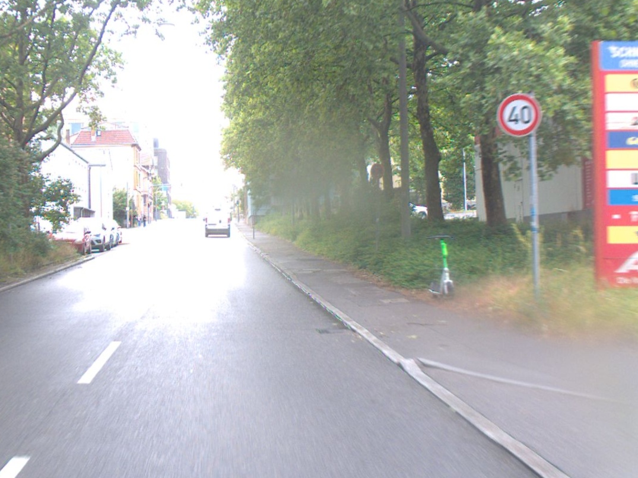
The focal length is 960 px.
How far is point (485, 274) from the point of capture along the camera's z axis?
19.2m

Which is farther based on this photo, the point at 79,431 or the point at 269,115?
the point at 269,115

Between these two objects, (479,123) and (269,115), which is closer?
(479,123)

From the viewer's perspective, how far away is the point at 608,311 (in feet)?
39.0

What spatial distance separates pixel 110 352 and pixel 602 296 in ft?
20.7

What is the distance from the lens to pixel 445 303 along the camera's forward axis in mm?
16916

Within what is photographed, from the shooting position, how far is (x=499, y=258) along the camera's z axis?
780 inches

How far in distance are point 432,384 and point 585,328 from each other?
3.64 meters

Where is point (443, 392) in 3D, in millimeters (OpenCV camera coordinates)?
(1114, 1315, 8777)

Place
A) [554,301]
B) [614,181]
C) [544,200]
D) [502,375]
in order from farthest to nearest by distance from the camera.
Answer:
1. [544,200]
2. [614,181]
3. [554,301]
4. [502,375]

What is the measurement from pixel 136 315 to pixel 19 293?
583 cm

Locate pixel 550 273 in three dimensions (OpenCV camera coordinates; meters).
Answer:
(3.73, 0.53, 15.91)

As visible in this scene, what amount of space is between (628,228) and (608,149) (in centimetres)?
113

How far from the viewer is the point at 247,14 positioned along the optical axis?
3161 cm

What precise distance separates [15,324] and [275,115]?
22.9 m

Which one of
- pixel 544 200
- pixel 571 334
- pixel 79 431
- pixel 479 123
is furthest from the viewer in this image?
pixel 544 200

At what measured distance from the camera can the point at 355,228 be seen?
35.6 metres

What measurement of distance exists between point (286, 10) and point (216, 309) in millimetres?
9101

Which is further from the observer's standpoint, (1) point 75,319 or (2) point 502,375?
(1) point 75,319

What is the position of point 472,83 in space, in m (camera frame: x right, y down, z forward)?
(3.41, -3.30, 21.65)

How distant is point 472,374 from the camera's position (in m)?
9.41

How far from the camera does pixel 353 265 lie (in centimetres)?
2885

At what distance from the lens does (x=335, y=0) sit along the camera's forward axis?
1953 centimetres
